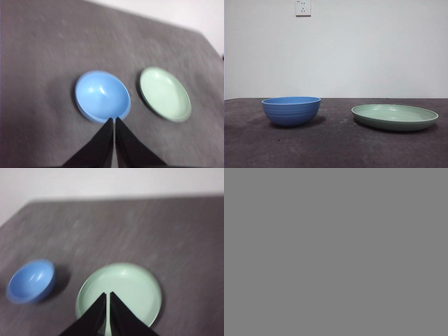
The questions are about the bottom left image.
From the wrist camera view, how far is the green plate near (130, 288) from the fingertips? Report lengths in centimetres. Answer in JSON. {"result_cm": 31.7}
